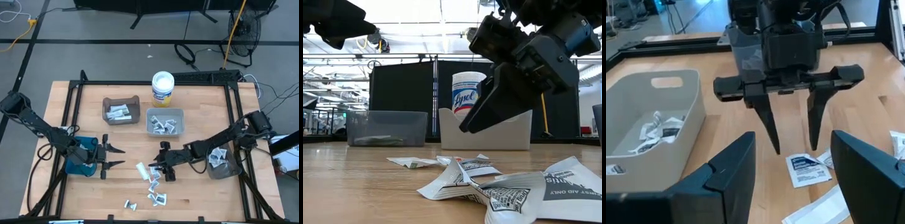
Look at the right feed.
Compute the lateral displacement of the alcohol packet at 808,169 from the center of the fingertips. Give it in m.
It's 0.040 meters to the right.

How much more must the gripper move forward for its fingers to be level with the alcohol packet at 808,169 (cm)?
Looks like 16.4 centimeters.

